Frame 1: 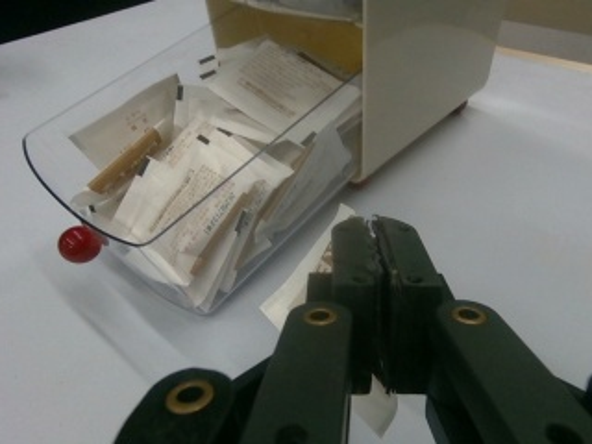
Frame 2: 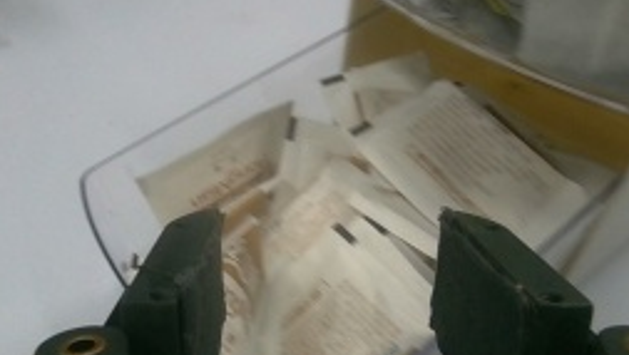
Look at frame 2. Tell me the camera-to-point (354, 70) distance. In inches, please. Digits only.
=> 9
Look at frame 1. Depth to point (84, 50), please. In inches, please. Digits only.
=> 18
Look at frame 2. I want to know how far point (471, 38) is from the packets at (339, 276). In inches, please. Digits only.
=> 3
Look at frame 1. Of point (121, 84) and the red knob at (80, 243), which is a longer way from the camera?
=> point (121, 84)
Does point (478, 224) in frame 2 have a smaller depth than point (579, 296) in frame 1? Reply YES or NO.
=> YES
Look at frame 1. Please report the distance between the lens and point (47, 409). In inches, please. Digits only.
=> 7
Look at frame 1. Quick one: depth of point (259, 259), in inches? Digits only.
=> 8
